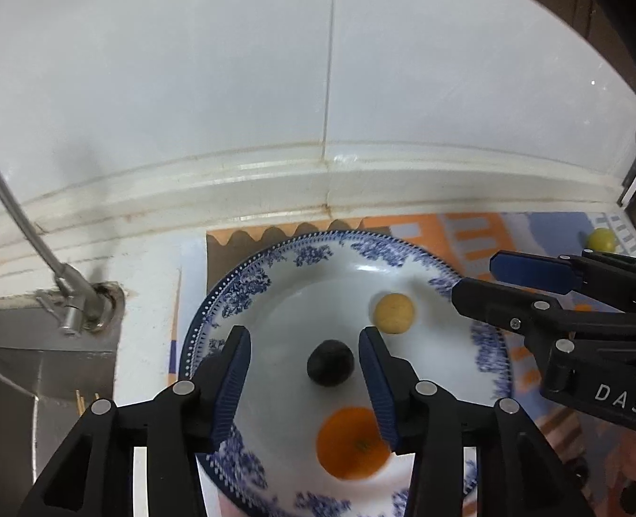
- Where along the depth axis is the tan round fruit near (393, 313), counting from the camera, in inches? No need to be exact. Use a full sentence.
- The tan round fruit near (393, 313) appears at a camera distance of 7 inches.
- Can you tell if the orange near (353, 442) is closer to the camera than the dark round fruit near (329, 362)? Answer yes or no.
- Yes
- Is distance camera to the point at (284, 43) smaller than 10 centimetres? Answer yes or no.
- No
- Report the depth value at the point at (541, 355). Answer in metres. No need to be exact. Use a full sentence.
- The camera sees the point at (541, 355) at a depth of 0.07 metres.
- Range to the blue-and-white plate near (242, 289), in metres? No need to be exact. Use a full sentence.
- The camera sees the blue-and-white plate near (242, 289) at a depth of 0.19 metres.
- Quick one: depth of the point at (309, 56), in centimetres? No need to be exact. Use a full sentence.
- The distance between the lens and the point at (309, 56) is 17 centimetres.
